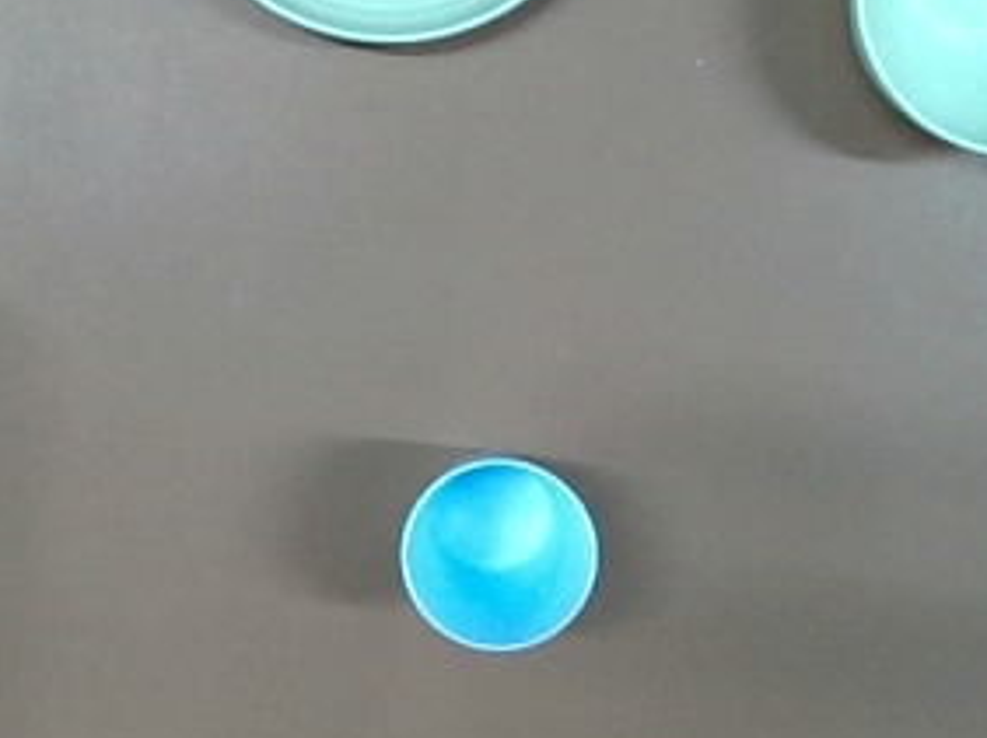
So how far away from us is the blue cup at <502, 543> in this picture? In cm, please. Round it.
60 cm
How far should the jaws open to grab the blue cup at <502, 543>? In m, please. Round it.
0.08 m
